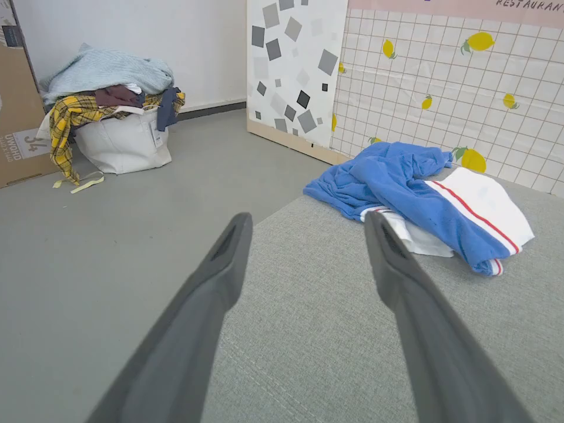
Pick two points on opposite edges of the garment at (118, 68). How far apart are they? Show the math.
Physical size ≈ 43.5 cm
Opposite edges: (51, 75), (166, 64)
Size in the image = √((166 − 51)² + (75 − 64)²) = 116 px
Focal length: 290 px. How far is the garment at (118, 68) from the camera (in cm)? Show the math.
Distance = focal length × physical size / size in the image = 290 × 43.5 / 116 = 108.8 cm
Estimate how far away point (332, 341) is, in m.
0.23
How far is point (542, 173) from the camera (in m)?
0.84
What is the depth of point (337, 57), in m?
1.12
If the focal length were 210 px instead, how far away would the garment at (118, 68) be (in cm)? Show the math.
Distance = focal length × physical size / size in the image = 210 × 43.5 / 116 = 78.8 cm
